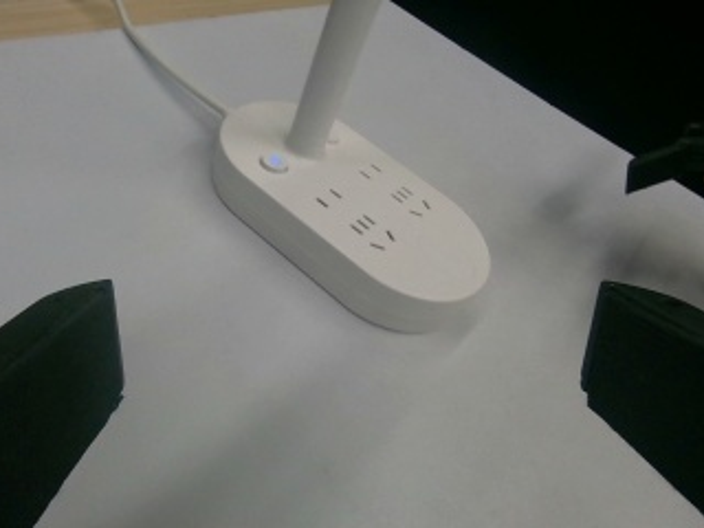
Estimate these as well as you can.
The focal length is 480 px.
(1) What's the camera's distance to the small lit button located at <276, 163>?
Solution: It's roughly 26.2 centimetres from the lens.
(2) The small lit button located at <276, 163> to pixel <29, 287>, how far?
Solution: It comes to 13.6 centimetres.
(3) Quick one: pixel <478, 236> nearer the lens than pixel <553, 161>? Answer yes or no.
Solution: yes
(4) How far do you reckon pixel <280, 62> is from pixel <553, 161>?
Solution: About 26.6 centimetres apart.
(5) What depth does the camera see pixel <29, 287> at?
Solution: 19.8 centimetres from the camera.
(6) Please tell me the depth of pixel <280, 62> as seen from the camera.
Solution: Somewhere near 40.8 centimetres.
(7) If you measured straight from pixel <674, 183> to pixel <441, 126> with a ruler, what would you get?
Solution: approx 27.2 centimetres
